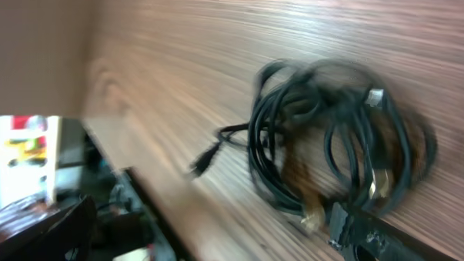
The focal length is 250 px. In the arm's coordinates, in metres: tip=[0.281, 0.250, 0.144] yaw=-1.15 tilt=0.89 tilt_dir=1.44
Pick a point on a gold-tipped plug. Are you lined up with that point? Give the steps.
Gold-tipped plug: at (381, 188)
Spot straight below the gripper: (354, 164)
Gap right in the picture ≈ 0.020 m
Gap up in the picture ≈ -0.013 m
Picture right, in the arm's axes = (cos(yaw), sin(yaw)) = (cos(-1.15), sin(-1.15)) = (0.408, -0.913)
Picture up, in the arm's axes = (-sin(yaw), cos(yaw)) = (0.913, 0.408)
Move = gap right × picture right + gap up × picture up = 0.020 × (0.408, -0.913) + (-0.013) × (0.913, 0.408) = (-0.004, -0.024) m
Goal = tip + move = (0.281, 0.250) + (-0.004, -0.024) = (0.277, 0.226) m
Length of the move = √((-0.004)² + (-0.024)²) = 0.024 m
Lined up (within 0.02 m)? 0.024 ≥ 0.02, so no
